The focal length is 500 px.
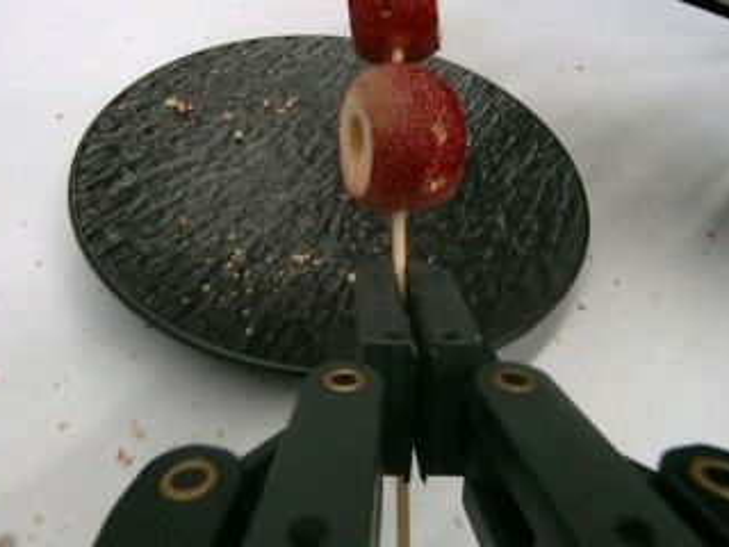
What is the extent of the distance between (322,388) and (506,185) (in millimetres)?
174

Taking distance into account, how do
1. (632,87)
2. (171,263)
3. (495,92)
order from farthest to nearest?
(632,87)
(495,92)
(171,263)

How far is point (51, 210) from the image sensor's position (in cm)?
19.9

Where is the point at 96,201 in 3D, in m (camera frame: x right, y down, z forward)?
(-0.098, -0.026, 0.177)

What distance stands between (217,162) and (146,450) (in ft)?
0.401

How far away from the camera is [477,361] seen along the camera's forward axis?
0.074 m

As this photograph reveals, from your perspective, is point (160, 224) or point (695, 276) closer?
point (160, 224)

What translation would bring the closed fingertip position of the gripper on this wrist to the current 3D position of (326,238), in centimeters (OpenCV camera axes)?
(-2.0, -2.1, 8.1)

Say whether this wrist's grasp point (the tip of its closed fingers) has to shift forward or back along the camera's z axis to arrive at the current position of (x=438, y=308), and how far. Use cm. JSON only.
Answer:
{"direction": "back", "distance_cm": 3.1}

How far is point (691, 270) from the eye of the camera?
0.724ft

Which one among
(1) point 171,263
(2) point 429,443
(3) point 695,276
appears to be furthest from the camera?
(3) point 695,276

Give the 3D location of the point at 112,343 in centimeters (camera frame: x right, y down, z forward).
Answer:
(-8.6, 2.4, 16.5)

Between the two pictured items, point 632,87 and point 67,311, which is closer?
point 67,311

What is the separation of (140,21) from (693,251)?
0.338 m

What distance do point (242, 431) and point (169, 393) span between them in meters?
0.028

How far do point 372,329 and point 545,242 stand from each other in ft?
0.447

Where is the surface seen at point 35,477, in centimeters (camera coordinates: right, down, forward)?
(-9.3, 5.8, 13.6)

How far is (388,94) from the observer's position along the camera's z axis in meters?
0.080

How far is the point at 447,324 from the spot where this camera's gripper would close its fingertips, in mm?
36

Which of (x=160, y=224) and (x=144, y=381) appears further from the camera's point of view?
(x=160, y=224)

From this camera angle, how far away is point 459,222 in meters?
0.207

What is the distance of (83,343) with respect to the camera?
16.3cm

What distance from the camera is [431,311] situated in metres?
0.082

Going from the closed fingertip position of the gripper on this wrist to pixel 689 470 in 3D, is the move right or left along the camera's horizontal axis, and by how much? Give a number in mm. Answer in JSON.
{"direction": "right", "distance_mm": 32}

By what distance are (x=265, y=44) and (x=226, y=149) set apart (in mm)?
79

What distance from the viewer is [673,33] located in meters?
0.385

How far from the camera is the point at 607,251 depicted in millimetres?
222
